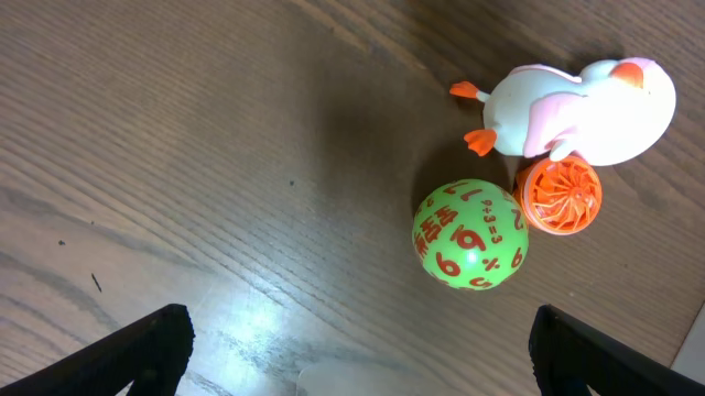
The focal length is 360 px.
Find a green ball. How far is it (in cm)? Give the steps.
Location: (470, 229)
Edge pixels: (448, 183), (493, 286)
Apparent size = sqrt((493 - 448)**2 + (286 - 183)**2) = 112 px
Real size ~ 6.2 cm
Distance = focal length * real size / apparent size = 360 * 6.2 / 112 = 19.9 cm
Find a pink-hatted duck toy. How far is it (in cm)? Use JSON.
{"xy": [598, 114], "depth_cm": 20.6}
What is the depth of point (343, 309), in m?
0.248
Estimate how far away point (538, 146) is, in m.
0.210
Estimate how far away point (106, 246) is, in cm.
23.9
